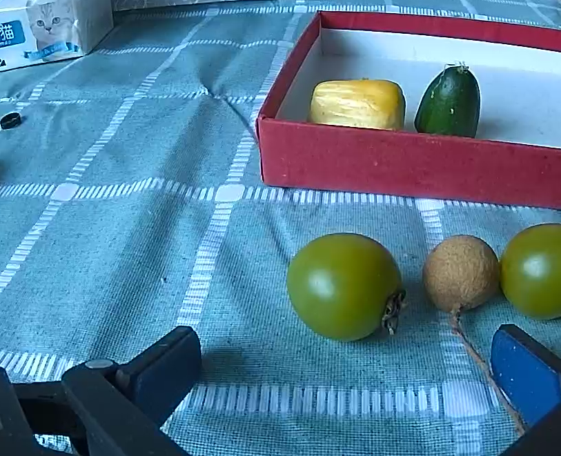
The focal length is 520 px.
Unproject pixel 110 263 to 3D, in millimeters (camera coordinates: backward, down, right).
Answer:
(-200, 14, -69)

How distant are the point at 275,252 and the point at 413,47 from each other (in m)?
0.228

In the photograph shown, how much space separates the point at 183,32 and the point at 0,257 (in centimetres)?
30.6

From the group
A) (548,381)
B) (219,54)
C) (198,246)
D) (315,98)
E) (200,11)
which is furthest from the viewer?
(200,11)

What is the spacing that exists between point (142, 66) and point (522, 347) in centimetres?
34.6

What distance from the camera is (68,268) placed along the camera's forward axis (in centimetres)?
20.0

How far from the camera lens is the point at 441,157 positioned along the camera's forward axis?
0.675 feet

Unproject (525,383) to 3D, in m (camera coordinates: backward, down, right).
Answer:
(-0.110, 0.038, 0.057)

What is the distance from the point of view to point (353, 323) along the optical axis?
0.152m

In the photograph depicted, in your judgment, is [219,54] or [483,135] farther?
[219,54]

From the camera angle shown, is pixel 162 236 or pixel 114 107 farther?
pixel 114 107

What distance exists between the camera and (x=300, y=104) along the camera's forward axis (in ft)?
0.926

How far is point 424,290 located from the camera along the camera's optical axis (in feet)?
0.583

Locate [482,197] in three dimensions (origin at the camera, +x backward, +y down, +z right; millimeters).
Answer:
(-215, -13, 89)

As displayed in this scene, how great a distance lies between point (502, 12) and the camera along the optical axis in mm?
488

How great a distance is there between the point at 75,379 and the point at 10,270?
133 millimetres

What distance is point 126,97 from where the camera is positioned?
330mm

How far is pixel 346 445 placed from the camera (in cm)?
13.5

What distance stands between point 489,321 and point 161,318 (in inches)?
4.47

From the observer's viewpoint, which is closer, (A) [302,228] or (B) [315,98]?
(A) [302,228]

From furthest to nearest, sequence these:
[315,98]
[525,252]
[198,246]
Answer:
[315,98]
[198,246]
[525,252]

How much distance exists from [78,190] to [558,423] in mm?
233

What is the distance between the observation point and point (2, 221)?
229mm
